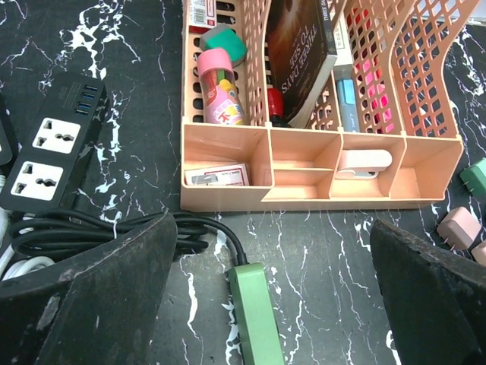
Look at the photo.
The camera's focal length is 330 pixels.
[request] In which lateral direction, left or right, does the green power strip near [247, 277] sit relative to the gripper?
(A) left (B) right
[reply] A
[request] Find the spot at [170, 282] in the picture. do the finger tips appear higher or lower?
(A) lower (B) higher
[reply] B
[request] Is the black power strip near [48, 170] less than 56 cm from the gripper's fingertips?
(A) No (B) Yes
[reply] B
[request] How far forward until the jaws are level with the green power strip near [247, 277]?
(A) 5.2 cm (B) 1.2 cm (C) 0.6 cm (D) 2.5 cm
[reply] A
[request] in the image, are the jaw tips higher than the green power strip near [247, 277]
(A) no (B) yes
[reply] B
